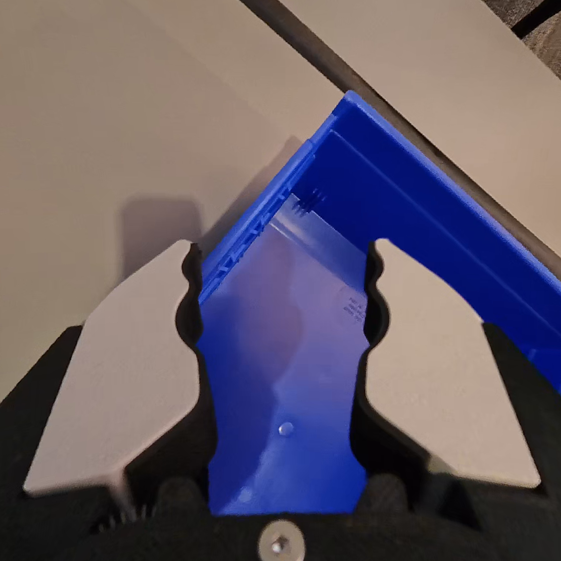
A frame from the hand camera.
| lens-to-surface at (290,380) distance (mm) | 269 |
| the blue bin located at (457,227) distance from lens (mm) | 219 |
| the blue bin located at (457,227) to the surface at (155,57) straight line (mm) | 223 |
